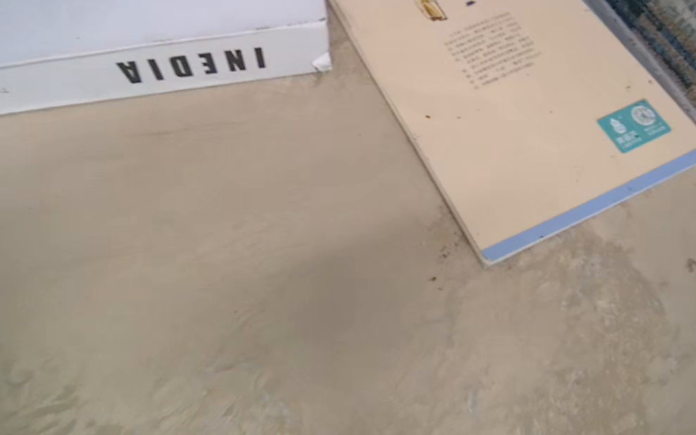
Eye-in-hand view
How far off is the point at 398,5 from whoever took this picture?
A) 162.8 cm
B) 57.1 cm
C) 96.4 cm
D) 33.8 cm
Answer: D
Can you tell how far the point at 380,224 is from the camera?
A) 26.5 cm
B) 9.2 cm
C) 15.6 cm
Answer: A
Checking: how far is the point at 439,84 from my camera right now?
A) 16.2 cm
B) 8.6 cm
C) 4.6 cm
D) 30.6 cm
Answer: D
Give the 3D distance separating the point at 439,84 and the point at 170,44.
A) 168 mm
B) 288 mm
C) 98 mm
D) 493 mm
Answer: A
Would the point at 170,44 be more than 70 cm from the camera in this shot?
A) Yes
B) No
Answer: B
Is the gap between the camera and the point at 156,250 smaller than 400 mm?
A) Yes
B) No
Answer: A
